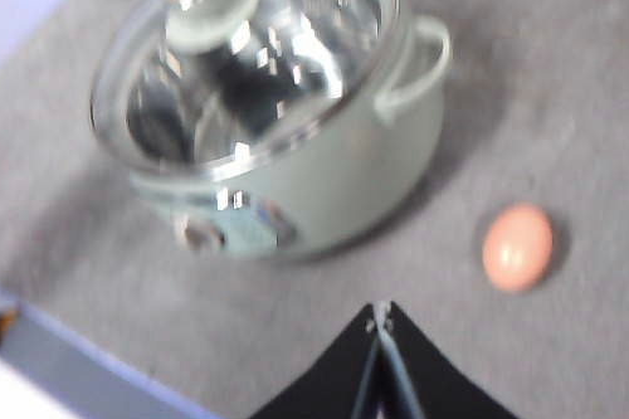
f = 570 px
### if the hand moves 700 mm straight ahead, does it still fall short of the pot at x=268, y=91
No

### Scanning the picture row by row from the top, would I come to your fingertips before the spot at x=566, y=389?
Yes

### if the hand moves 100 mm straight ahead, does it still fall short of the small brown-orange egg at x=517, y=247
Yes

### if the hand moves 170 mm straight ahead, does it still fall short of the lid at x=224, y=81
Yes

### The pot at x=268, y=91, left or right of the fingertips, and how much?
Left 104 mm

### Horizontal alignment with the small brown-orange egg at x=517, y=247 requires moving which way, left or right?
Right

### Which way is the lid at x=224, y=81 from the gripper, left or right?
Left

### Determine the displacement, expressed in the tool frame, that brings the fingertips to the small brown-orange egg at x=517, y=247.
Right 89 mm / down 84 mm / forward 218 mm

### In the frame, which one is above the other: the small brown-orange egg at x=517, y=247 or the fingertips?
The small brown-orange egg at x=517, y=247

